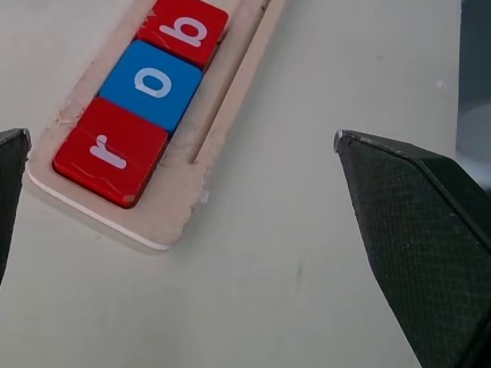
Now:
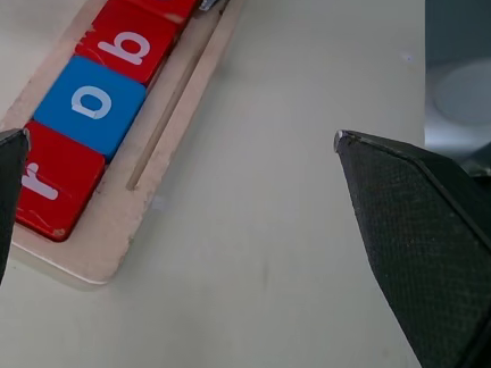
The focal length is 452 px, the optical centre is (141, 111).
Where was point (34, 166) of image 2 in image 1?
[103, 138]
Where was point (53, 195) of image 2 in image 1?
[122, 165]
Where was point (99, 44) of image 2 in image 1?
[160, 28]
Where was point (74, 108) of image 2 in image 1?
[137, 87]
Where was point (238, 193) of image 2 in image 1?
[287, 172]
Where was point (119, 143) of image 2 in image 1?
[179, 121]
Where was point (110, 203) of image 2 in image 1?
[172, 175]
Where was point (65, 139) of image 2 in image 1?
[130, 114]
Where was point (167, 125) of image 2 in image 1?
[221, 107]
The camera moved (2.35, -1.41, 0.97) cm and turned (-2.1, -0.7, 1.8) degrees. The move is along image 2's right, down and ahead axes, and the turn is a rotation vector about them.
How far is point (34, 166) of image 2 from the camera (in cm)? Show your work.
Match in image 1: (103, 138)
Lens distortion: small
With the camera's turn undone = (103, 138) rotated by (2.1, 0.7, -1.8) degrees = (109, 122)
Parallax in x = 109 − 34 = 75 px
Pixels from centre = 109 − 141 = -32 px
Depth = (focal length × move right − pixels from centre × move ahead) / parallax = (452 × 2.35 − (-32) × 0.97) / 75 = (1062.2 − (-31.04)) / 75 = 1093.24 / 75 = 14.6 cm
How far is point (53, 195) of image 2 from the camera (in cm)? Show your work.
Match in image 1: (122, 165)
Lens distortion: small
With the camera's turn undone = (122, 165) rotated by (2.1, 0.7, -1.8) degrees = (129, 149)
Parallax in x = 129 − 53 = 76 px
Pixels from centre = 129 − 141 = -12 px
Depth = (focal length × move right − pixels from centre × move ahead) / parallax = (452 × 2.35 − (-12) × 0.97) / 76 = (1062.2 − (-11.64)) / 76 = 1073.84 / 76 = 14.1 cm
